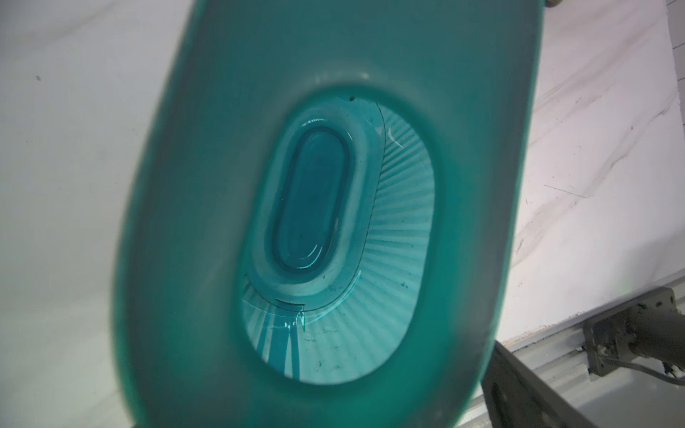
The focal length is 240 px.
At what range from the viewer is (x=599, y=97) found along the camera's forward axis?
1.164 feet

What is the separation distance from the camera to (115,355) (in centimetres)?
17.6

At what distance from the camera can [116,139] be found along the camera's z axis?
0.593 feet

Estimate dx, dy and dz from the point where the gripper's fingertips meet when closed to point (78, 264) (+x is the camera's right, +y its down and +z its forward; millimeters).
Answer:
(-198, -17, 78)

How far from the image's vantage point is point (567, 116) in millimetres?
333

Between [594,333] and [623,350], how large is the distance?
0.064 meters

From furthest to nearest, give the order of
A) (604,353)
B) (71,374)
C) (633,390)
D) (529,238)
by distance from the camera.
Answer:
1. (633,390)
2. (604,353)
3. (529,238)
4. (71,374)

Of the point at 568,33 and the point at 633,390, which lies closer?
the point at 568,33

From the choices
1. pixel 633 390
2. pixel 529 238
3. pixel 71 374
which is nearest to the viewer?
pixel 71 374

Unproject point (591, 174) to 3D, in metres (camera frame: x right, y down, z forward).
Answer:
(0.346, -0.055, 0.346)

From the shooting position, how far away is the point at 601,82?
0.358 m

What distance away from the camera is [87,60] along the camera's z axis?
6.97 inches

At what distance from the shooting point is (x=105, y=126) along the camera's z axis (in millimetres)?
179

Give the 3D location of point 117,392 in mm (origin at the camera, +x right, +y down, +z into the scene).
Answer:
(-174, 124, 177)

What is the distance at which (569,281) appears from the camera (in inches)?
12.86

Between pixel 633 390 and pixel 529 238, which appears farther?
pixel 633 390

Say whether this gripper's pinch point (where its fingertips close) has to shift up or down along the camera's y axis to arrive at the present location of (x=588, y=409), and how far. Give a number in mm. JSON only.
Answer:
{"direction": "down", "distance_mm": 203}

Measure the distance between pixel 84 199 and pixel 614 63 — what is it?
662mm

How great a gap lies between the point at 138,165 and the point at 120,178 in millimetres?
15

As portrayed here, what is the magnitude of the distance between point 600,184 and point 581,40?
0.197 meters

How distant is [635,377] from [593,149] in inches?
13.15

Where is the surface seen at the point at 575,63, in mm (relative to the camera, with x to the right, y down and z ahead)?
(318, -201, 341)

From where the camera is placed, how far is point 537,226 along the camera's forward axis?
0.311m

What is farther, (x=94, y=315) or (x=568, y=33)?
(x=568, y=33)

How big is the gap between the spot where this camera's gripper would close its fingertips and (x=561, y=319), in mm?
368

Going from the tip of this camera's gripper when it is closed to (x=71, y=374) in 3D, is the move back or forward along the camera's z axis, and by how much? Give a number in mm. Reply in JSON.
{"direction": "forward", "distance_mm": 75}

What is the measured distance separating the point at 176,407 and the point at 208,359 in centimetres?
1.3
